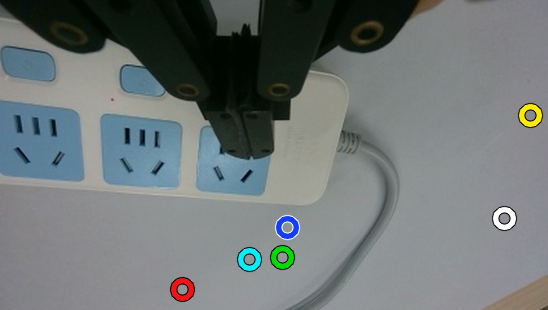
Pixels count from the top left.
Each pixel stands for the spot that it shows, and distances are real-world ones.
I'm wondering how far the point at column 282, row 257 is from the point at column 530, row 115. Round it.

20 centimetres.

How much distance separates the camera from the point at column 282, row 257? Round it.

21 centimetres.

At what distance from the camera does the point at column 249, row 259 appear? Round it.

20 centimetres.

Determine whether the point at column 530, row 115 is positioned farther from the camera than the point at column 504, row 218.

No.

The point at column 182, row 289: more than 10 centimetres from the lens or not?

Yes.

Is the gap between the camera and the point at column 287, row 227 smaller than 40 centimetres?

Yes.

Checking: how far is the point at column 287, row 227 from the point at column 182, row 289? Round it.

9 centimetres.

